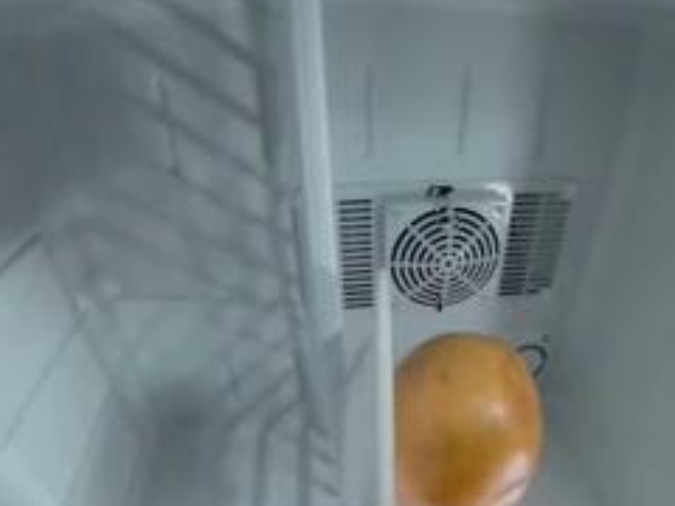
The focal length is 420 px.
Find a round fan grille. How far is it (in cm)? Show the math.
Position in the image: (442, 260)
Edges: (392, 258), (499, 258)
Size in pixels = 499 - 392 = 107 px
Actual size ≈ 8.2 cm
Depth = focal length × actual size / size in pixels = 420 × 8.2 / 107 = 32.2 cm
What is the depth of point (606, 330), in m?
0.327
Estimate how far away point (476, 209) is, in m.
0.287
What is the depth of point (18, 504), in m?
0.162
